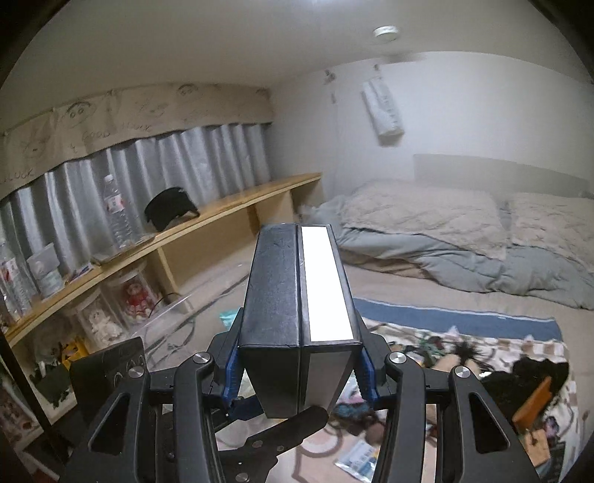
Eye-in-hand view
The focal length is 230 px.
Please report the distance between the lens and pixel [251, 135]. Use inches. 48.1 inches
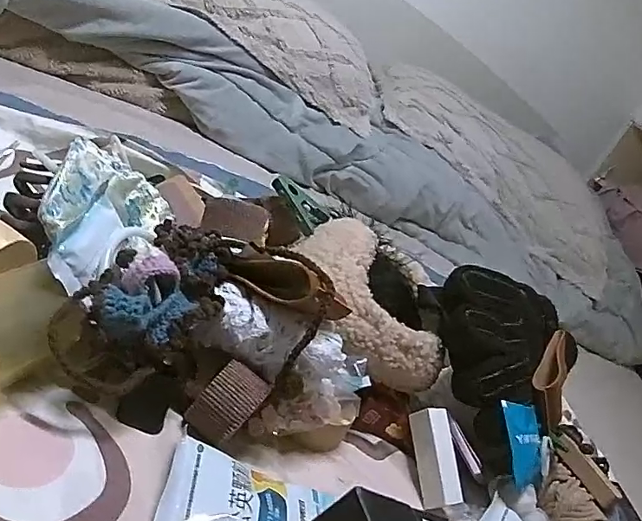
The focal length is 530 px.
Please report the distance between the lens and pixel [400, 483]. Use inches. 12.5 inches
